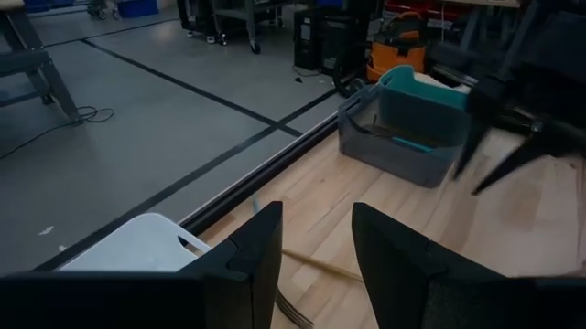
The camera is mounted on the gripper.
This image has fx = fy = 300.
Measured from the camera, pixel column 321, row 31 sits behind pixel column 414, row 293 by 2.72 meters.
